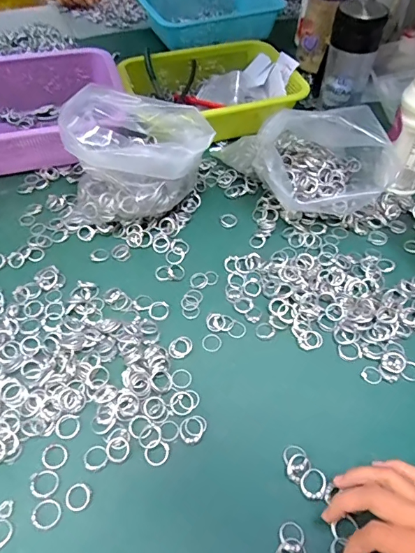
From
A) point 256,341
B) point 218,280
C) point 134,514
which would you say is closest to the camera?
point 134,514

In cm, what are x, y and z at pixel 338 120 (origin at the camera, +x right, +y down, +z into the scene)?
(15.3, -18.2, 49.5)

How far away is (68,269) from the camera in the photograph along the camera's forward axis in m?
0.503

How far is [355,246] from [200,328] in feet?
0.754

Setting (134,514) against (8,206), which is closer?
(134,514)

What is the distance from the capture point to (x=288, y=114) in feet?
1.630

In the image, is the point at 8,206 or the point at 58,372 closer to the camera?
the point at 58,372

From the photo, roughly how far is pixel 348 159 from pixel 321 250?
152 millimetres

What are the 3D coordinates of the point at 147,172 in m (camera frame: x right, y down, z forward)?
(-0.067, -0.117, 0.475)

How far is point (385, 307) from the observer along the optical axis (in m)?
0.465

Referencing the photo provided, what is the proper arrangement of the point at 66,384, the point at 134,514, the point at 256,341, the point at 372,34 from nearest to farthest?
the point at 134,514 < the point at 66,384 < the point at 256,341 < the point at 372,34

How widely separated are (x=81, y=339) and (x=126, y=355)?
0.051 m

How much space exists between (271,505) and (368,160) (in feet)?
1.451

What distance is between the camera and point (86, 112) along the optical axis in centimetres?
49.3

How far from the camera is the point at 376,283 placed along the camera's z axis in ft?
1.604

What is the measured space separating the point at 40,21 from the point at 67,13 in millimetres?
68

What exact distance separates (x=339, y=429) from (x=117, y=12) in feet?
3.160

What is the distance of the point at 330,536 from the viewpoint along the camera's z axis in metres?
0.335

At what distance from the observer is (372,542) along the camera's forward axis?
11.41 inches

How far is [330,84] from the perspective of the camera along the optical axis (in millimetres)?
624

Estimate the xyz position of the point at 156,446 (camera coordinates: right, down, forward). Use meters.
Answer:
(-0.045, 0.151, 0.375)

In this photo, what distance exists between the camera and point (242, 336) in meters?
0.450

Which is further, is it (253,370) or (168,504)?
(253,370)
